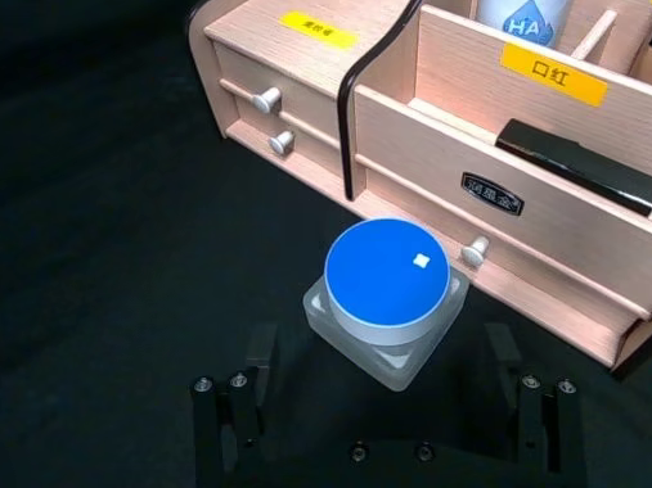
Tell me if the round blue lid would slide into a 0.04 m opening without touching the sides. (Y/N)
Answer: N.
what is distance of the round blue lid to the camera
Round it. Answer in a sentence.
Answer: The round blue lid sits 0.22 m from the camera.
